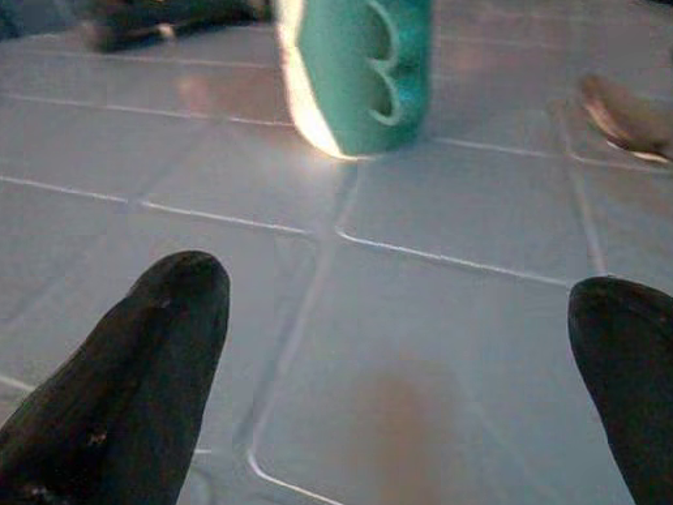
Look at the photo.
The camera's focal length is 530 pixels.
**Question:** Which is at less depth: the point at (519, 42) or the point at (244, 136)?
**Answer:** The point at (244, 136)

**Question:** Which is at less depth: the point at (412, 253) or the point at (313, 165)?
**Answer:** The point at (412, 253)

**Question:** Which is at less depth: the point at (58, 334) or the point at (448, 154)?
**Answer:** The point at (58, 334)

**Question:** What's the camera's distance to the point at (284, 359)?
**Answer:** About 6.9 inches

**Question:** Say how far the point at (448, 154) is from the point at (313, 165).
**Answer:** About 2.8 inches

